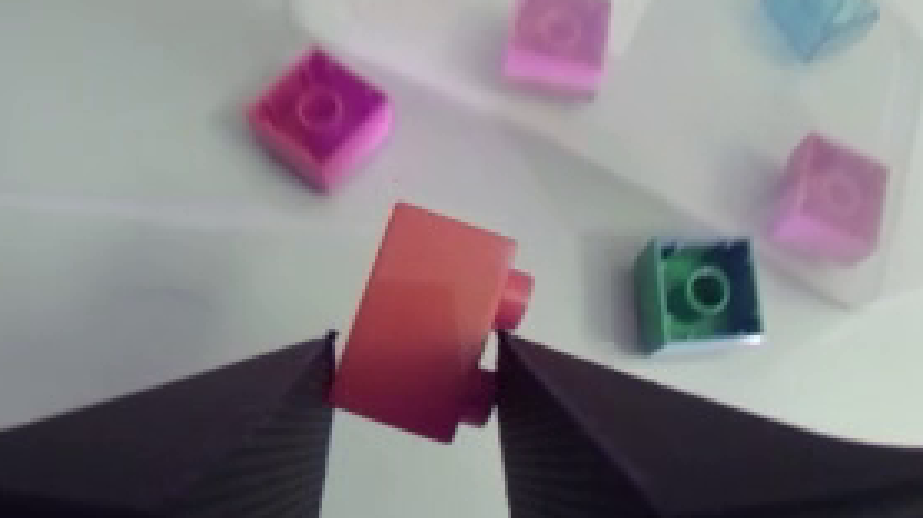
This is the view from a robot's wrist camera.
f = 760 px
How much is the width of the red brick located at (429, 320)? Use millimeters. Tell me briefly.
Close to 20 millimetres.
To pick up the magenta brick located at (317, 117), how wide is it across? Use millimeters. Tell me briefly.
That'd be about 36 millimetres.
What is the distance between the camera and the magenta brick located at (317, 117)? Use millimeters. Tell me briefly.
Maybe 230 millimetres.
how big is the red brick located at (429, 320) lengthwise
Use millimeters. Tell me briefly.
close to 33 millimetres
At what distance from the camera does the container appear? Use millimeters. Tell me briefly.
That's 255 millimetres.
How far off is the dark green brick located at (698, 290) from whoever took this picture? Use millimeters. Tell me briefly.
206 millimetres.
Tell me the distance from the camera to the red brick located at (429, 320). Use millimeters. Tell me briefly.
The red brick located at (429, 320) sits about 111 millimetres away.
